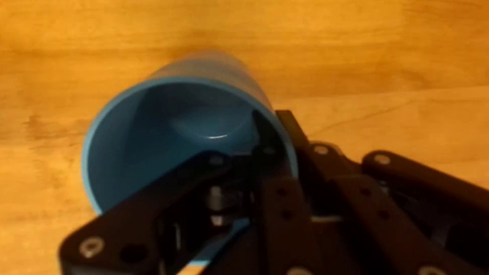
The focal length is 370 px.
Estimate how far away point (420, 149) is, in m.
0.281
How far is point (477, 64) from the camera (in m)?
0.256
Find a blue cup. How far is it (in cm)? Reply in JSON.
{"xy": [179, 116], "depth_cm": 21.7}
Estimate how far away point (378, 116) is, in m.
0.266
